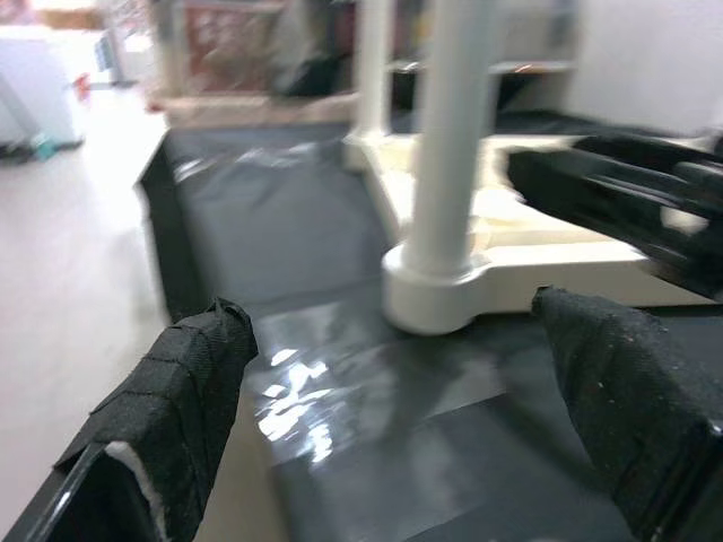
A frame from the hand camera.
Now find how far point (385, 419) is from point (208, 443).
A: 0.8in
B: 2.7in
C: 1.5in
D: 4.9in
=> D: 4.9in
How far from the camera would you say point (297, 515) is?
A: 6.1in
B: 2.9in
=> A: 6.1in
Camera-wise, point (385, 419) or point (183, 339), which is closer?
A: point (183, 339)
B: point (385, 419)
=> A: point (183, 339)
depth of point (219, 89)
A: 39.2in
B: 133.2in
C: 245.6in
D: 72.3in
=> A: 39.2in
